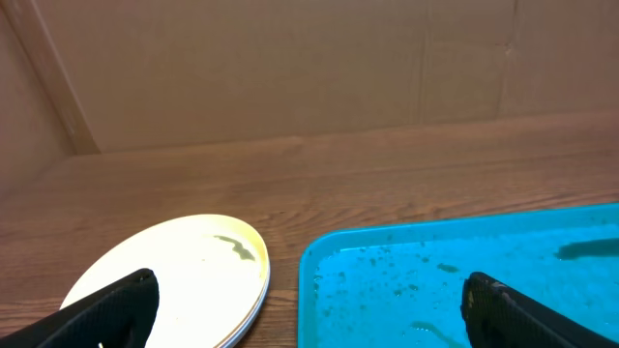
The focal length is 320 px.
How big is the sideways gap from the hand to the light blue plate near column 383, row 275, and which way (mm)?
70 to the right
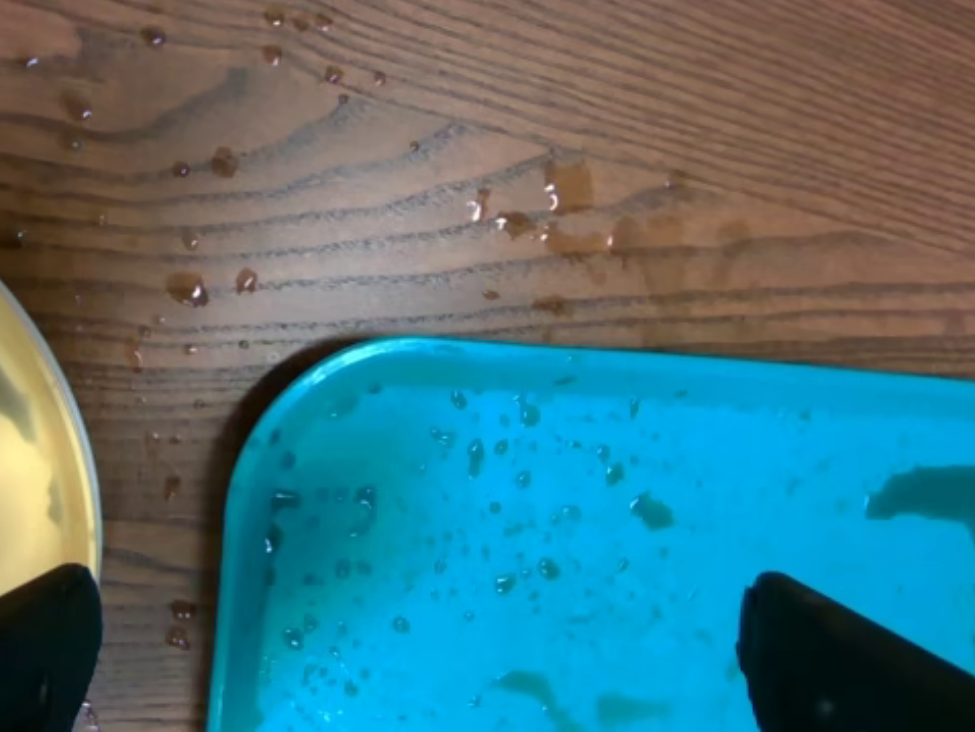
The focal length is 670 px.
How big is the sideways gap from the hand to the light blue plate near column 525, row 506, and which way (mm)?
33 to the right
